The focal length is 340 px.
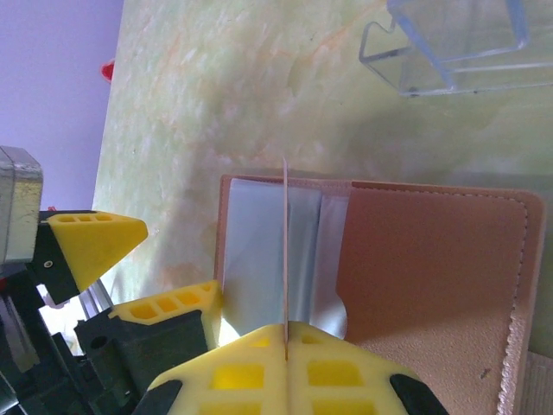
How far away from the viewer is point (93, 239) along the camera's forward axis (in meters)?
0.229

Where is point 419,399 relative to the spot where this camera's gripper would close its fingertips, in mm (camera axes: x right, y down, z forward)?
(22, -4, -37)

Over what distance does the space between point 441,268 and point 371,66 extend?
8.3cm

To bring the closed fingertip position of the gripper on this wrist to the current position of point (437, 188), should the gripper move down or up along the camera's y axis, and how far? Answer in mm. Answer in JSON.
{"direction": "up", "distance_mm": 43}

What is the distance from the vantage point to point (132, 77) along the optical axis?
42.0cm

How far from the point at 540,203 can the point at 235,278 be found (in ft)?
0.450

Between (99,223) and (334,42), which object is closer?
(334,42)

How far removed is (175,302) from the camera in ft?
0.529

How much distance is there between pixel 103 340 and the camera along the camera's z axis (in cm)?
13.2

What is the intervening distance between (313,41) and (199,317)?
142 mm

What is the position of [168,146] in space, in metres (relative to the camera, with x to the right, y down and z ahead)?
(-0.098, -0.055, 0.299)

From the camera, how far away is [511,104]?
0.095 m

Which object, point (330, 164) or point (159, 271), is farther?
point (159, 271)

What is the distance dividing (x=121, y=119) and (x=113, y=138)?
0.039 m

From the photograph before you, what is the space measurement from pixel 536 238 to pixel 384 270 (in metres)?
0.045

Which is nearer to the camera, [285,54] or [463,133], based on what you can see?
[463,133]

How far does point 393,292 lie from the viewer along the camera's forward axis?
11.3cm

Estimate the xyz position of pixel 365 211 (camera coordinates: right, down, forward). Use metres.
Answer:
(0.032, 0.001, 0.125)

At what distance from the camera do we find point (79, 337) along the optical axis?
5.12 inches

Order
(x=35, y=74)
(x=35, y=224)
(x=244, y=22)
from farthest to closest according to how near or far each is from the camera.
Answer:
(x=35, y=74) > (x=244, y=22) > (x=35, y=224)

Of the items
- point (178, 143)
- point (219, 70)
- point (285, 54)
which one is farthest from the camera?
point (178, 143)

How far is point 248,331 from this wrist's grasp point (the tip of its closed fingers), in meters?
0.085

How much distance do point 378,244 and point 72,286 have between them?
0.212 metres

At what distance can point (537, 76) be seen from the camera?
0.091 meters

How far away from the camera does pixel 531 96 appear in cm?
9.2

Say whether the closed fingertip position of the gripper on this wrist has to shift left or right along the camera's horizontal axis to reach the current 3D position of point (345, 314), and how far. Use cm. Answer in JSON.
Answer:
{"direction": "right", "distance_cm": 2.3}

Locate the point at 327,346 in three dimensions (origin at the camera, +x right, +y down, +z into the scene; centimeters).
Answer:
(1.1, 3.1, 7.6)
